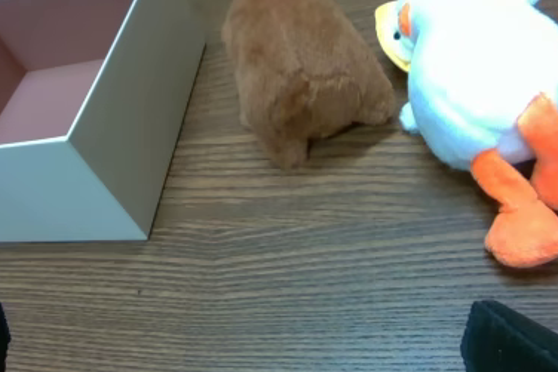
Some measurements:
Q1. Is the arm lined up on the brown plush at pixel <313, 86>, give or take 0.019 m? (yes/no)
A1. No.

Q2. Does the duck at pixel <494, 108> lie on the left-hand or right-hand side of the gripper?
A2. Right.

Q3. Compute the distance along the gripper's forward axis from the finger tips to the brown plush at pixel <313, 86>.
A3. 16.5 cm.

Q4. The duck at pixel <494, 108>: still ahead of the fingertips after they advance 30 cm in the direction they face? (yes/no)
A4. No.

